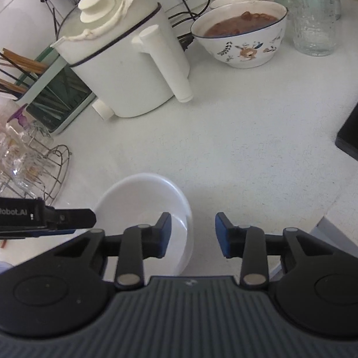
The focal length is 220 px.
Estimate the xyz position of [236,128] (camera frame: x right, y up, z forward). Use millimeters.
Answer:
(68, 60, 243)

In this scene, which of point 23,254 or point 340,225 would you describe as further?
point 23,254

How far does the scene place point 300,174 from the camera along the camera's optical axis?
0.185 metres

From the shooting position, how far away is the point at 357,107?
0.170 meters

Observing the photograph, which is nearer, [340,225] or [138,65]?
[340,225]

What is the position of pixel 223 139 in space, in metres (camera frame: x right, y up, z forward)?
(0.051, 0.046, 0.244)

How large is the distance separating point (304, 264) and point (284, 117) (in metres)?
0.211

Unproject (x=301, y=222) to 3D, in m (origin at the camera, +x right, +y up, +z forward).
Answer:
(0.109, -0.040, 0.167)

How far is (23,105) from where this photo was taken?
1.096 ft

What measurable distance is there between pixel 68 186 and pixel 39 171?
60 mm

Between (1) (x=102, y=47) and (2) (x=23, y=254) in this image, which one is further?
(2) (x=23, y=254)

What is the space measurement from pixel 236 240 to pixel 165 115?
252mm

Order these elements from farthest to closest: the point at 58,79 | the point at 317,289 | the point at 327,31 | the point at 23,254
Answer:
the point at 58,79, the point at 23,254, the point at 327,31, the point at 317,289

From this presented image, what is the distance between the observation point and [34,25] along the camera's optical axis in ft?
1.085

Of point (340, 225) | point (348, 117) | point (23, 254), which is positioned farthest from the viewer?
point (23, 254)

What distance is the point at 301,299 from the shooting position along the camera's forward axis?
0.141 feet

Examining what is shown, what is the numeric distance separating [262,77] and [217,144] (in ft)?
0.426

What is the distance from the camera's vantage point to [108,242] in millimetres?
91

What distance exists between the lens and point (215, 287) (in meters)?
0.053

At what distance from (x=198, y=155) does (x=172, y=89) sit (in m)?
0.095

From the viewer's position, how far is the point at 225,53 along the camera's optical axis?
0.822 ft

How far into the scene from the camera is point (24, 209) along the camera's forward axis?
0.127 m

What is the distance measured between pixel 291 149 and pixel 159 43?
0.183 meters
